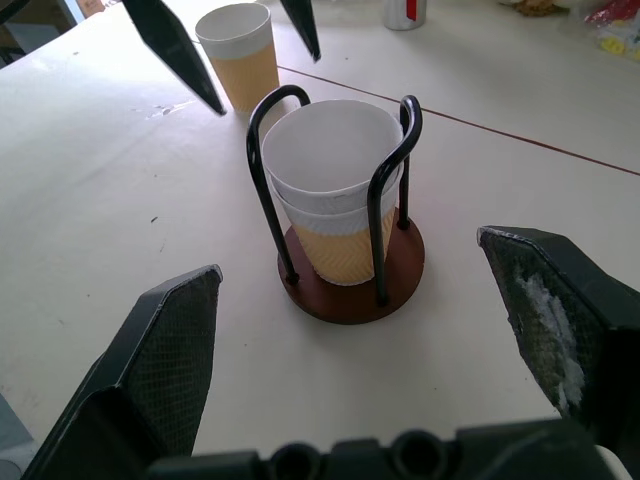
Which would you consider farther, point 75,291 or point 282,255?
point 75,291

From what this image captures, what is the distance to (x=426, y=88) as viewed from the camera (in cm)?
40.5

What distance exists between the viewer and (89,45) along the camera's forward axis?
0.564 metres

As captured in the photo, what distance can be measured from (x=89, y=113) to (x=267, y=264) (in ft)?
1.061

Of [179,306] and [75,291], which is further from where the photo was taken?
[75,291]

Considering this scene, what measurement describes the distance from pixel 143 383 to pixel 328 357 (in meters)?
0.189

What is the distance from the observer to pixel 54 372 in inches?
10.20

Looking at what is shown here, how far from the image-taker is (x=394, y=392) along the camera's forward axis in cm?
22.6

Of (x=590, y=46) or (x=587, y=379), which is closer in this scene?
(x=587, y=379)

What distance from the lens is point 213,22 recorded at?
0.373 meters

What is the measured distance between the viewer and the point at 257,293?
0.904ft

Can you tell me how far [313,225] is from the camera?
203 mm

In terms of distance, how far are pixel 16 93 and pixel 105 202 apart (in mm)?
285

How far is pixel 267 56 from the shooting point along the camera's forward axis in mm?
370

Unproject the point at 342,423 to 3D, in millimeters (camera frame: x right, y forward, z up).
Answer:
(15, 219, -102)

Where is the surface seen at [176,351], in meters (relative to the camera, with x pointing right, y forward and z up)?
(-0.026, 0.075, -0.021)

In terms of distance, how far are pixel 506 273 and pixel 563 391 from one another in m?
0.027

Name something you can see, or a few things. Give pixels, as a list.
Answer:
- wire cup holder (347, 305)
